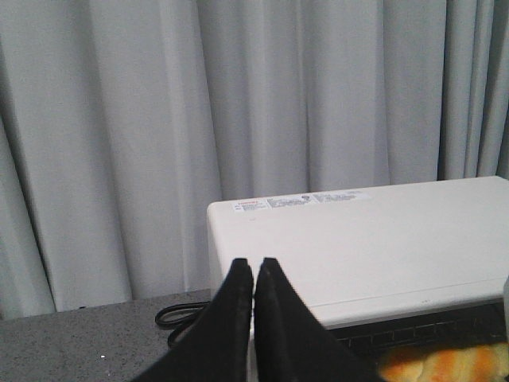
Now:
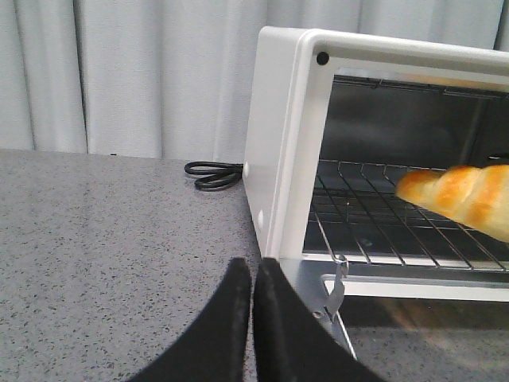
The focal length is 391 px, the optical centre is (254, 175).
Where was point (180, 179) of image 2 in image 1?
[153, 334]
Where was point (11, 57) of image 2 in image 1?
out of view
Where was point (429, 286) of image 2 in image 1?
out of view
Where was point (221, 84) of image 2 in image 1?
[181, 222]
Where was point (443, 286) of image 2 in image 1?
out of view
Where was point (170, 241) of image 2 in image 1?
out of view
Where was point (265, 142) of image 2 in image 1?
hidden
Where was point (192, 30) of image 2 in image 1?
[144, 178]
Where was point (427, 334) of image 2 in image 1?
out of view
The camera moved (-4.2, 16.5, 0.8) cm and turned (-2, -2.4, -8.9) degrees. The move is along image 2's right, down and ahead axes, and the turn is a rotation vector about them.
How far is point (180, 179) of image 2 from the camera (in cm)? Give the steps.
Match in image 1: (153, 334)
Lens distortion: small
With the camera's turn undone = (153, 334) rotated by (2, 2.4, 8.9) degrees = (150, 301)
Disparity in y = 301 - 179 = 122 px
Pixels from centre = 301 - 175 = 126 px
Depth = (focal length * move down - pixels from centre * move ahead) / disparity = (391 * 16.5 - 126 * 0.8) / 122 = (6451.5 - 100.8) / 122 = 6350.7 / 122 = 52.1 cm
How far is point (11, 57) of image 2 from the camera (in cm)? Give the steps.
Match in image 1: out of view, so can't triangulate
Depth ~ 52.4 cm
